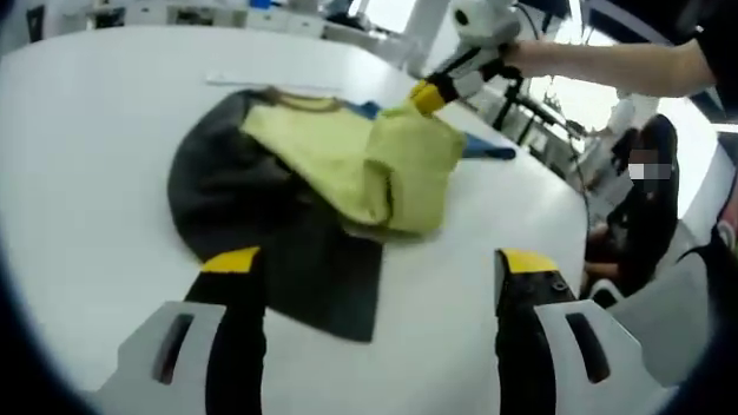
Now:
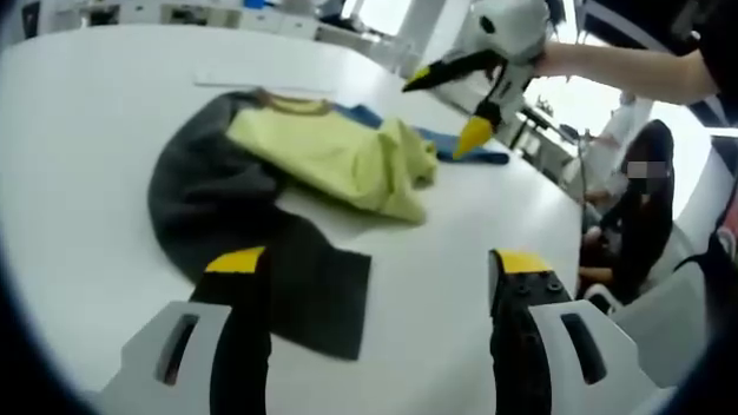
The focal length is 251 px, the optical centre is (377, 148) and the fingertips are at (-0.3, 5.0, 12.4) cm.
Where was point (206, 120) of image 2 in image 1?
[221, 116]
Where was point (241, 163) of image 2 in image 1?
[255, 156]
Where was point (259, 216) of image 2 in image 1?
[275, 205]
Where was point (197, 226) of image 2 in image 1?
[216, 216]
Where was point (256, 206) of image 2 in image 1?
[272, 197]
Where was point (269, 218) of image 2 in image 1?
[284, 207]
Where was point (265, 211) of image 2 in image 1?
[281, 201]
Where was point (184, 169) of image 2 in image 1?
[201, 162]
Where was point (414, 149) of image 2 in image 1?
[422, 144]
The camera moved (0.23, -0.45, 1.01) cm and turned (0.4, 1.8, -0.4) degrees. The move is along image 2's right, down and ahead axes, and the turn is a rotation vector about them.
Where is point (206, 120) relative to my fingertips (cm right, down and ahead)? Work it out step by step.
In image 1: (221, 116)
Lens distortion: too large to triangulate
Estimated depth ≈ 22.4 cm
Right of the camera ≈ -18.4 cm
Down from the camera ≈ -3.0 cm
From the fingertips = (right, down, depth) - fingertips = (-18.4, -3.0, 22.4) - (-0.3, 5.0, 12.4) = (-18.1, -8.0, 10.0) cm
Would closing now pinch that exact spot? no
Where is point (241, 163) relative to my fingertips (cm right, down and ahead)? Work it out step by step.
In image 1: (255, 156)
Lens distortion: too large to triangulate
Estimated depth ≈ 19.0 cm
Right of the camera ≈ -11.6 cm
Down from the camera ≈ 1.3 cm
From the fingertips = (right, down, depth) - fingertips = (-11.6, 1.3, 19.0) - (-0.3, 5.0, 12.4) = (-11.3, -3.7, 6.6) cm
Would closing now pinch that exact spot? no
